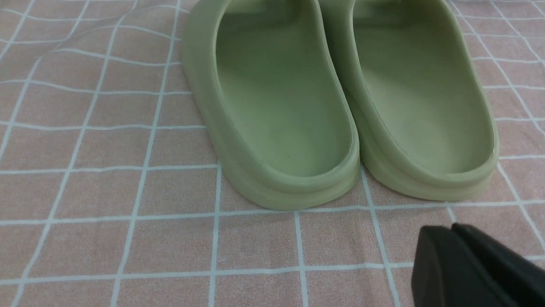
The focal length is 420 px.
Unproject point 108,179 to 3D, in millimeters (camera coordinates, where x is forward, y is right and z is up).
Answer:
(277, -105, -17)

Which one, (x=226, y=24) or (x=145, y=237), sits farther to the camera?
(x=226, y=24)

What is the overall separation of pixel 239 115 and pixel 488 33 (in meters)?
0.280

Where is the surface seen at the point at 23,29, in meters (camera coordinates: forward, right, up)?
(0.406, -0.233, 0.117)

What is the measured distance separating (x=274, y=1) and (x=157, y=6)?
0.404ft

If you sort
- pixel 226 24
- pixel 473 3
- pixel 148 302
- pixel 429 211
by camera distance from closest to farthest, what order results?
pixel 148 302 → pixel 429 211 → pixel 226 24 → pixel 473 3

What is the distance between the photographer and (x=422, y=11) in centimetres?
33.7

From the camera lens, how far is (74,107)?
1.064 feet

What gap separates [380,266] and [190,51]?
0.211 metres

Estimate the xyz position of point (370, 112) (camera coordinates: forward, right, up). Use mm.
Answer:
(271, 63, 27)

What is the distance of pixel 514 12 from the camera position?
0.455m

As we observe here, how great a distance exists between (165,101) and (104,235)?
12.3 centimetres

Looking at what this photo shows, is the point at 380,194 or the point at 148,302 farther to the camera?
the point at 380,194

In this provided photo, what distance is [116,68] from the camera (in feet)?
1.173

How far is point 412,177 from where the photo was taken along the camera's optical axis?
25.3 centimetres

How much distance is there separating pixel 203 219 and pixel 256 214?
3.2 centimetres

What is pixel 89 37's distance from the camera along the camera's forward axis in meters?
0.380

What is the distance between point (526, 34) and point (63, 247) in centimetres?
44.7

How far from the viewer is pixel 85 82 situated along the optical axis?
0.343 metres

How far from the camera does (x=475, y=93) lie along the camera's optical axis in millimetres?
294

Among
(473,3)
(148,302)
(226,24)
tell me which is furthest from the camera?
(473,3)

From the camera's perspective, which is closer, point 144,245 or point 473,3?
point 144,245

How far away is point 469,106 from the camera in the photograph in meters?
0.292
